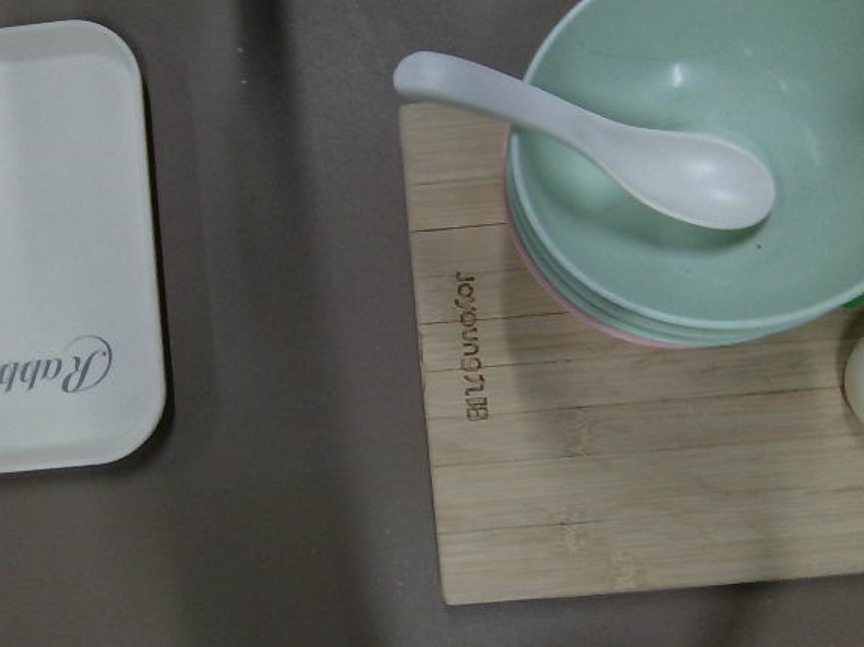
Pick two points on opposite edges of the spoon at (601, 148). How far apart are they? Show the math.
True size ≈ 15.3 cm
Edges: (393, 84), (772, 202)
Size in the image = √((772 − 393)² + (202 − 84)²) = 397 px
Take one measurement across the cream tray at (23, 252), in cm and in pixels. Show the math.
True size ≈ 22.8 cm
Edges: (5, 28), (36, 469)
Size in the image = √((36 − 5)² + (469 − 28)²) = 442 px
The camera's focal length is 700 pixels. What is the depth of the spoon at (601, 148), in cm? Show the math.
Depth = focal length × true size / size in the image = 700 × 15.3 / 397 = 27.0 cm
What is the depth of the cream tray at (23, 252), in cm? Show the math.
Depth = focal length × true size / size in the image = 700 × 22.8 / 442 = 36.1 cm
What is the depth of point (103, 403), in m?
0.348
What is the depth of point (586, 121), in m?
0.258
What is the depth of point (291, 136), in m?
0.354
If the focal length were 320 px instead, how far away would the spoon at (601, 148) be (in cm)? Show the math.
Depth = focal length × true size / size in the image = 320 × 15.3 / 397 = 12.3 cm
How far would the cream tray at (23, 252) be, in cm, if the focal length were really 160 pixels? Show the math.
Depth = focal length × true size / size in the image = 160 × 22.8 / 442 = 8.3 cm
